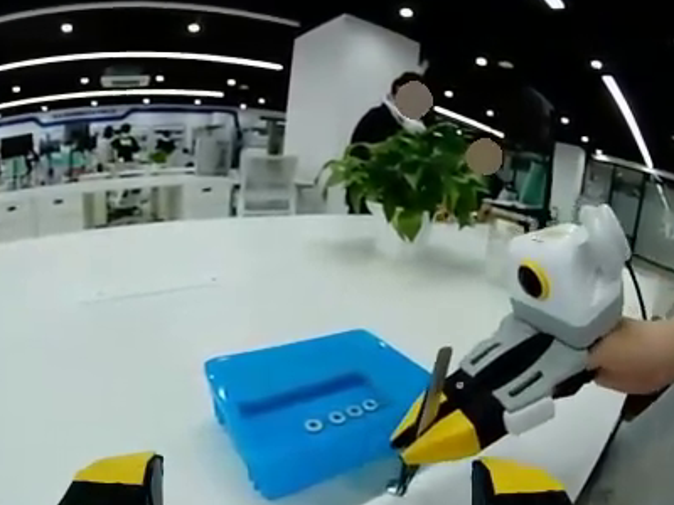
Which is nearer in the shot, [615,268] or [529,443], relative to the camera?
[615,268]

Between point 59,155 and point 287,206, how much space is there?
3.82 m

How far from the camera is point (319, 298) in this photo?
563 millimetres

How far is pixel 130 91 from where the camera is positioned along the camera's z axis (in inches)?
163.61

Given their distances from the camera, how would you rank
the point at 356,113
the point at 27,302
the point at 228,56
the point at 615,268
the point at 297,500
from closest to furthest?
the point at 615,268, the point at 297,500, the point at 27,302, the point at 356,113, the point at 228,56

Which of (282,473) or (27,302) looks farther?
(27,302)

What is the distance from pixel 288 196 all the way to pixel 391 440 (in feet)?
9.52

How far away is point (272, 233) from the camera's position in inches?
38.92

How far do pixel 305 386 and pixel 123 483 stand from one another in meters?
0.26

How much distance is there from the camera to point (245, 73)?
465.1 centimetres

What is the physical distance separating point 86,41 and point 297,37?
107.75 inches

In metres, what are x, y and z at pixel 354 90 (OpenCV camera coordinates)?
(0.174, -1.512, 3.052)

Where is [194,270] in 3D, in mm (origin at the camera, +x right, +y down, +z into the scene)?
(-270, 30, 637)

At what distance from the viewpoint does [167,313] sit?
0.45 meters

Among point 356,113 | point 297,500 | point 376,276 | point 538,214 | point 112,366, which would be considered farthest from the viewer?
point 356,113

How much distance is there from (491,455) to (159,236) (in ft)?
2.93

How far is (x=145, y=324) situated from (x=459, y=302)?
0.52 m

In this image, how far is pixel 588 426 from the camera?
0.928ft

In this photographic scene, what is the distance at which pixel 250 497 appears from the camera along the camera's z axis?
19.7 centimetres

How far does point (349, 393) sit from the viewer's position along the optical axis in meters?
0.33

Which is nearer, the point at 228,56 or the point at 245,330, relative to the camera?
the point at 245,330

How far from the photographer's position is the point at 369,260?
0.82 metres

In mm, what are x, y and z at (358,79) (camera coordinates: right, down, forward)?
(208, -1620, 3046)
